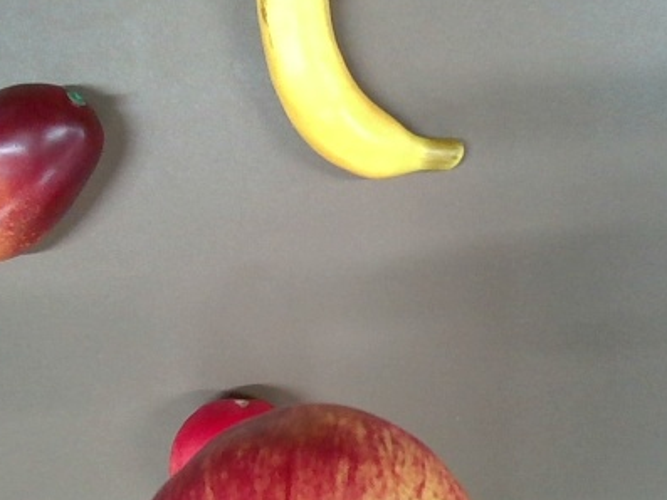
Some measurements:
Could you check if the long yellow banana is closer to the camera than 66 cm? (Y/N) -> Y.
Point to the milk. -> I can't see the milk here.
